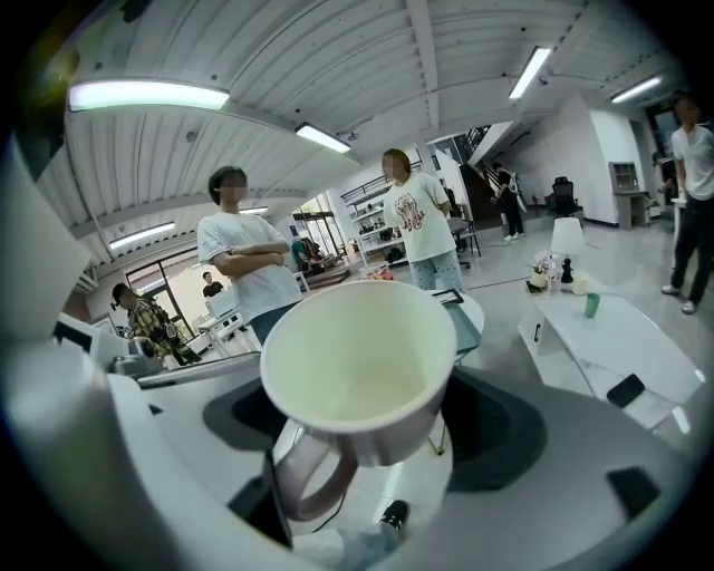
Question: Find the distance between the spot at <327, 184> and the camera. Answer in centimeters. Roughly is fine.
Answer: 420 centimeters

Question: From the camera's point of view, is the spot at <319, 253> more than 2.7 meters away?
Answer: yes

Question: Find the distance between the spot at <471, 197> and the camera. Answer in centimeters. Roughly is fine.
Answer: 427 centimeters

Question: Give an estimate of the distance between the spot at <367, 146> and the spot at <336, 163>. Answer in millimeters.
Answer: 794 millimeters

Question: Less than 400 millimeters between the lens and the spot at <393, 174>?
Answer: no

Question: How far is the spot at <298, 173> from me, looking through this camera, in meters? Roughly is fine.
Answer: 3.18 meters

